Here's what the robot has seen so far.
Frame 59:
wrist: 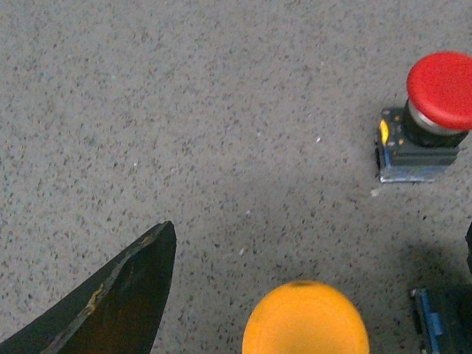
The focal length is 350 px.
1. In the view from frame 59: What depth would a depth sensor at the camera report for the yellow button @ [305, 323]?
105 mm
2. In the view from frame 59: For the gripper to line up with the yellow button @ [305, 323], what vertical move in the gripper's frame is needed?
down 27 mm
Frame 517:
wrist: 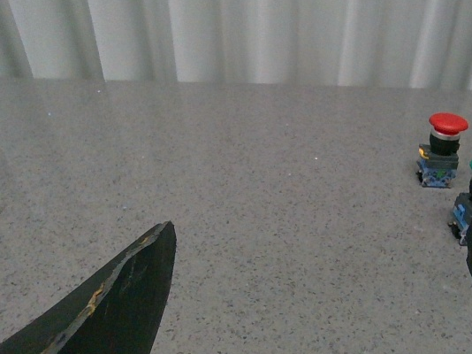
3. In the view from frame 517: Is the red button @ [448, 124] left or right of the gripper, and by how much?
right 156 mm
